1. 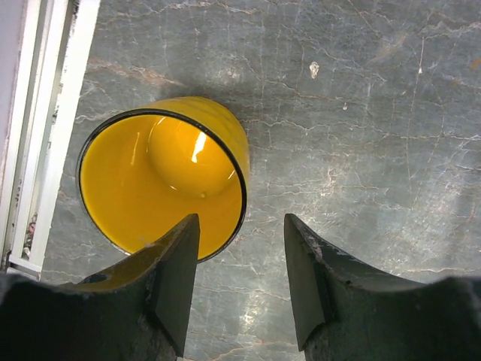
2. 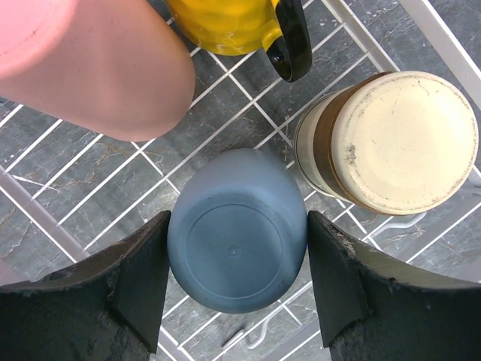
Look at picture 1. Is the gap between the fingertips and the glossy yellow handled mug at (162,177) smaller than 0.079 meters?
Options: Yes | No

No

